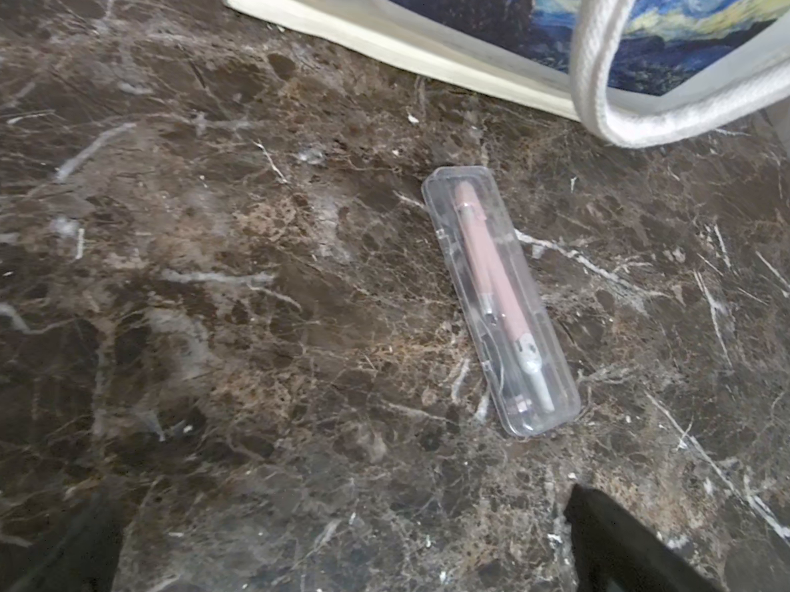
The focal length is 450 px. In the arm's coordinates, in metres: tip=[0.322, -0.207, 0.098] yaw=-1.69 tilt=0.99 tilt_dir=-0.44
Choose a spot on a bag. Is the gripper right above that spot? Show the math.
Bag: at (535, 8)
Going straight down, the gripper lands at: (243, 506)
Error right in the picture ≈ 0.106 m
Error up in the picture ≈ 0.205 m
Picture right, in the arm's axes = (cos(yaw), sin(yaw)) = (cos(-1.69), sin(-1.69)) = (-0.119, -0.993)
Picture up, in the arm's axes = (-sin(yaw), cos(yaw)) = (0.993, -0.119)
Move = error right × picture right + error up × picture up = 0.106 × (-0.119, -0.993) + 0.205 × (0.993, -0.119) = (0.191, -0.130) m
Target = tip + move = (0.322, -0.207) + (0.191, -0.130) = (0.513, -0.337) m
Length of the move = √(0.191² + (-0.130)²) = 0.231 m
Lined up (within 0.02 m)? 0.231 ≥ 0.02, so no
